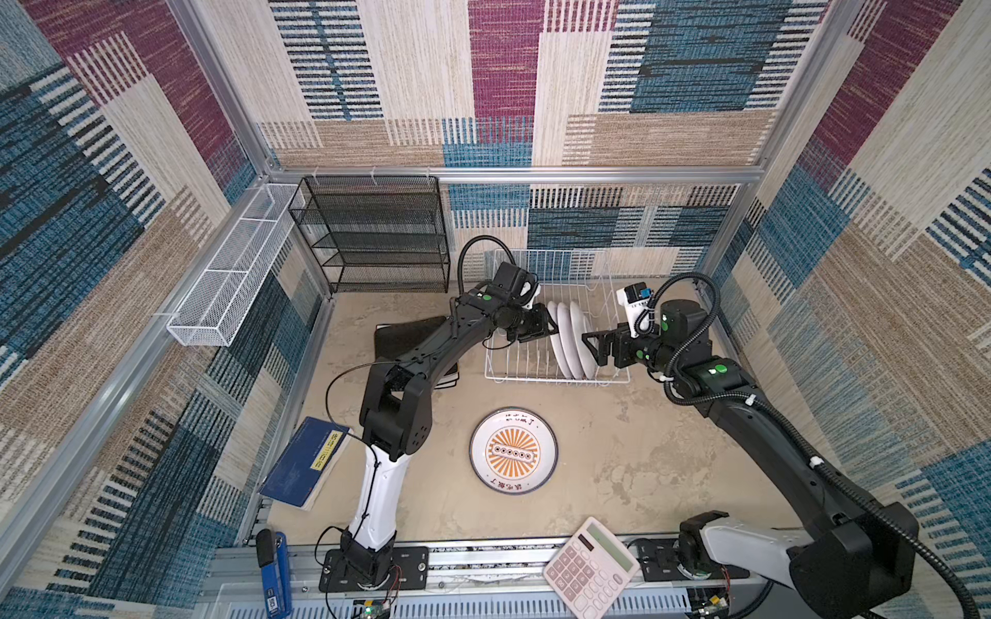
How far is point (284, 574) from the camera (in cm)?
74.2
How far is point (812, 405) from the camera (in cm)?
84.1
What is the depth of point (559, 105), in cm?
84.9
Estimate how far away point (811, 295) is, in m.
0.833
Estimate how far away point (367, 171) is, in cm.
94.1
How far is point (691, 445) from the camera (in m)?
0.896
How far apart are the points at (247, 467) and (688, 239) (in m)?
1.284
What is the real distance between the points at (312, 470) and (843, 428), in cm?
109.3
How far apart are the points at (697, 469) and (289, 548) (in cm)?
87.8
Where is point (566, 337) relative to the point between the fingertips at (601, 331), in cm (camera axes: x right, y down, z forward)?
-5.3, 1.6, 10.2
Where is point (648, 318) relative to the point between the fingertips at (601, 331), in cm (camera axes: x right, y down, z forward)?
5.3, -2.6, -11.3
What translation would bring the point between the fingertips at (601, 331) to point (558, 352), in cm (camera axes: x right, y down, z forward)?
-7.3, 5.0, 9.4
